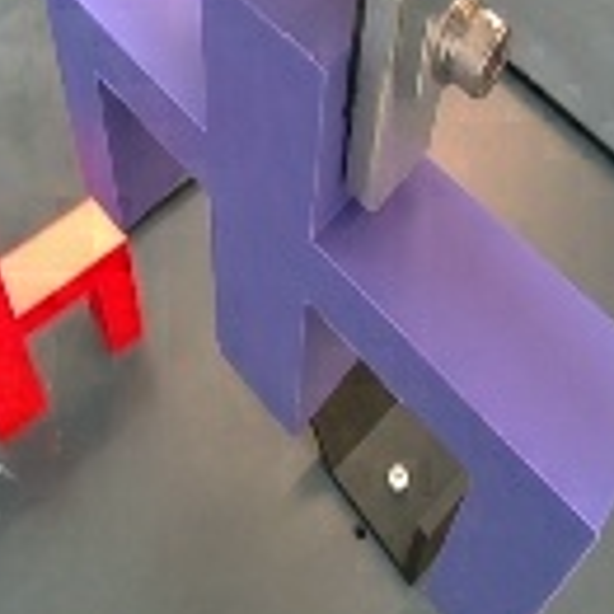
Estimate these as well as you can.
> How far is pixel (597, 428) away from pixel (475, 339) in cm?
About 2.6cm
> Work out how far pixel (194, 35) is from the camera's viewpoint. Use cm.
About 18.4cm
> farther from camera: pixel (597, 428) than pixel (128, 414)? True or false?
False
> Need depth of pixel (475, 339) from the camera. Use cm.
About 15.0cm
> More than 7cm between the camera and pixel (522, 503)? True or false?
True
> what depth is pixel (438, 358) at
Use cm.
About 14.8cm
